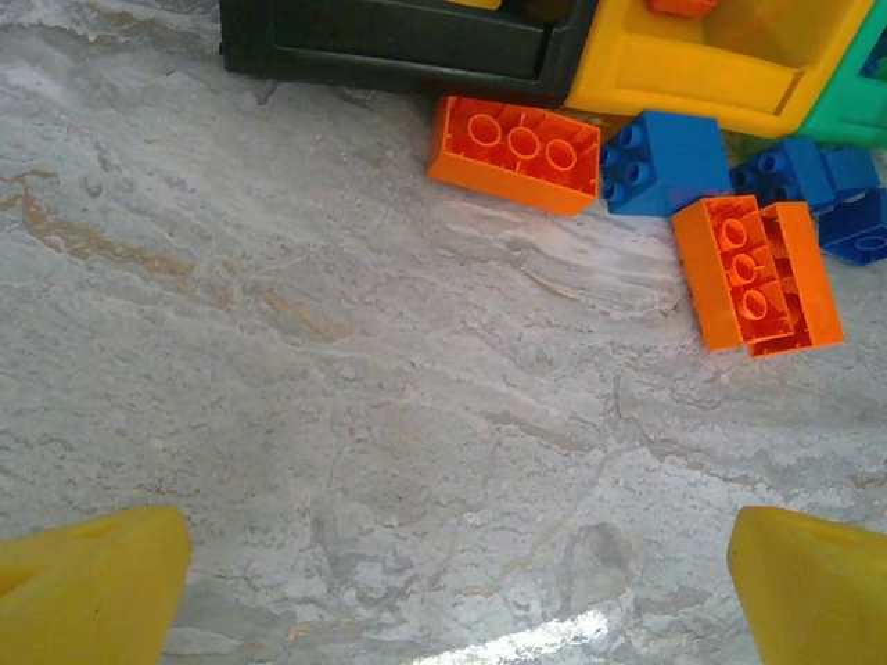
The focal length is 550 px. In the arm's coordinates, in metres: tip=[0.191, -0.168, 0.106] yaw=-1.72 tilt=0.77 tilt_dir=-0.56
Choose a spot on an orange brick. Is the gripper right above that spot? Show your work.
Orange brick: at (524, 155)
Spot straight below the gripper: (355, 506)
Gap right in the image ≈ 0.052 m
Gap up in the image ≈ 0.125 m
Image right, in the arm's axes = (cos(yaw), sin(yaw)) = (cos(-1.72), sin(-1.72)) = (-0.149, -0.989)
Image up, in the arm's axes = (-sin(yaw), cos(yaw)) = (0.989, -0.149)
Move = gap right · image right + gap up · image up = 0.052 · (-0.149, -0.989) + 0.125 · (0.989, -0.149) = (0.116, -0.070) m
New position = tip + move = (0.191, -0.168) + (0.116, -0.070) = (0.307, -0.238) m
Distance to move = √(0.116² + (-0.070)²) = 0.135 m
Lined up (within 0.02 m)? 0.135 ≥ 0.02, so no
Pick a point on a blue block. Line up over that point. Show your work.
Blue block: at (663, 162)
Spot straight below the gripper: (355, 506)
Gap right in the image ≈ 0.108 m
Gap up in the image ≈ 0.128 m
Image right, in the arm's axes = (cos(yaw), sin(yaw)) = (cos(-1.72), sin(-1.72)) = (-0.149, -0.989)
Image up, in the arm's axes = (-sin(yaw), cos(yaw)) = (0.989, -0.149)
Move = gap right · image right + gap up · image up = 0.108 · (-0.149, -0.989) + 0.128 · (0.989, -0.149) = (0.111, -0.126) m
New position = tip + move = (0.191, -0.168) + (0.111, -0.126) = (0.302, -0.294) m
Distance to move = √(0.111² + (-0.126)²) = 0.168 m
Lined up before the move (within 0.02 m)? 0.168 ≥ 0.02, so no
